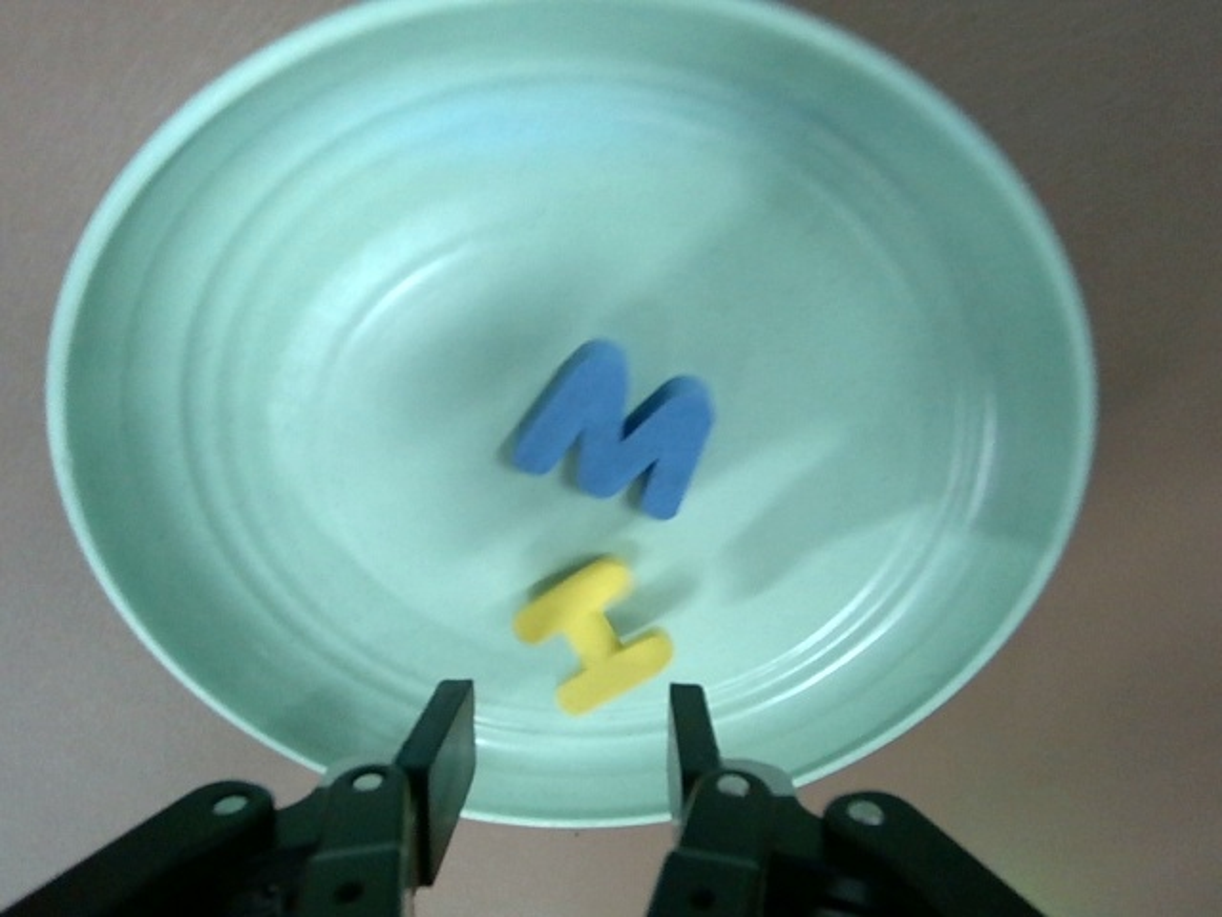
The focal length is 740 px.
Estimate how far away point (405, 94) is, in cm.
11.5
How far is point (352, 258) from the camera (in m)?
0.138
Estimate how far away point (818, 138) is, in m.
0.122
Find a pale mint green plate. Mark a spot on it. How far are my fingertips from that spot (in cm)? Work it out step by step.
Where the fingertips would meet: pixel (570, 746), depth ≈ 16.4 cm
Pale mint green plate: pixel (329, 287), depth ≈ 14.1 cm
Forward = object depth − fingertip depth = 14.1 − 16.4 = -2.3 cm
Right of the fingertips ≈ -4.5 cm
Down from the fingertips ≈ -9.7 cm
Distance = √(forward² + right² + down²) = √((-2.3)² + (-4.5)² + (-9.7)²) = 10.9 cm
